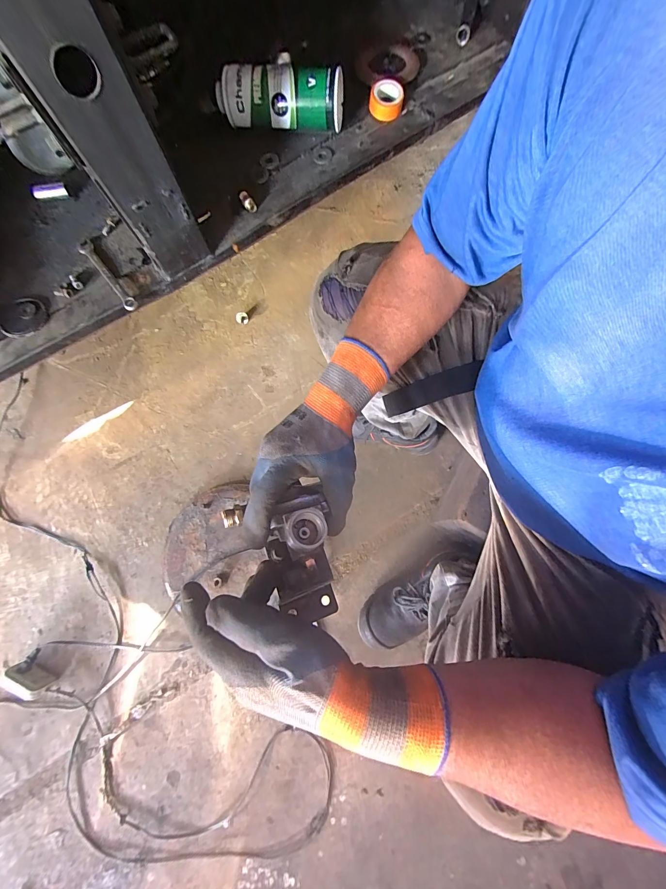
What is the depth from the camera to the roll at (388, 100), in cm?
48.8
